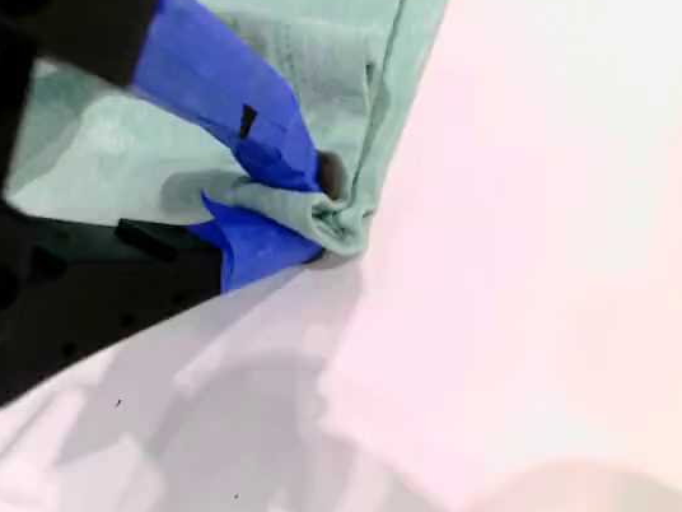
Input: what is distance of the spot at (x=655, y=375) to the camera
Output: about 10.7 centimetres
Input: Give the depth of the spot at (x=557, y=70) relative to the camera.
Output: about 13.0 centimetres
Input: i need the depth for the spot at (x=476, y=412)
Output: about 12.1 centimetres
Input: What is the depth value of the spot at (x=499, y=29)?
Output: about 14.0 centimetres
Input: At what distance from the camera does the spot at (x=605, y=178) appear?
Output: about 11.9 centimetres
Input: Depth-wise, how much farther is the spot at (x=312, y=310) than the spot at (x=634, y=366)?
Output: about 3.7 centimetres
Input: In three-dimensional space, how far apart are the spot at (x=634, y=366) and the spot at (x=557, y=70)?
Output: about 7.7 centimetres
